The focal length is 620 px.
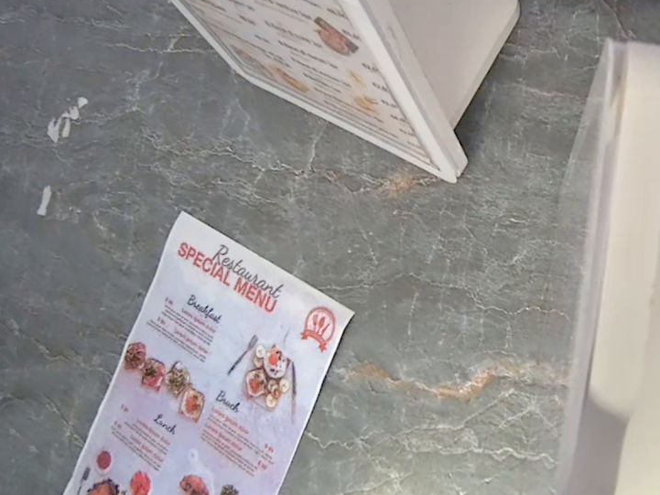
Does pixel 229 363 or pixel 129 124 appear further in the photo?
pixel 129 124

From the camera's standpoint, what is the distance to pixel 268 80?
384 millimetres

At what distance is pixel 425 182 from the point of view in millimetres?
342

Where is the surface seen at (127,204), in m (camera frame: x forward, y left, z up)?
(0.460, 0.120, 0.027)

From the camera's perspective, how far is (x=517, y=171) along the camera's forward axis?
0.31 metres

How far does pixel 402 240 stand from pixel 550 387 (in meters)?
0.11

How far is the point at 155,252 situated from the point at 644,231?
399 millimetres

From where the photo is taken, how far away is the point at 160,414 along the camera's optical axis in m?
0.43

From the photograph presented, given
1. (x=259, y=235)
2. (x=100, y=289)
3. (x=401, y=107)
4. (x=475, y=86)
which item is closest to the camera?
(x=401, y=107)

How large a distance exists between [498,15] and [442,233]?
0.375ft

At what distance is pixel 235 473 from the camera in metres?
0.39

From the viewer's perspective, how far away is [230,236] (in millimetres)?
413

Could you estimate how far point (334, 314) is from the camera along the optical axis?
36.3 cm

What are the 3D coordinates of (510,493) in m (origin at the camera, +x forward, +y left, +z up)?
(0.299, -0.090, -0.115)

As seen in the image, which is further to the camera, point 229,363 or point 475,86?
point 229,363

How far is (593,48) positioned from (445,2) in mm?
87

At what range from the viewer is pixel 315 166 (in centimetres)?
38.3

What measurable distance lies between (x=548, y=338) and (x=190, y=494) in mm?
233

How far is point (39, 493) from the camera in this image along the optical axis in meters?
0.47

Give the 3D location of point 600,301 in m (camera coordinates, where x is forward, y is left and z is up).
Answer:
(0.074, -0.035, -0.007)

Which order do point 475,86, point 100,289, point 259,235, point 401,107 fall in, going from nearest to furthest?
point 401,107 → point 475,86 → point 259,235 → point 100,289

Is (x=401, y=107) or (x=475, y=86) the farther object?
(x=475, y=86)

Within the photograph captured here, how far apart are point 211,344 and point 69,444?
0.12 meters
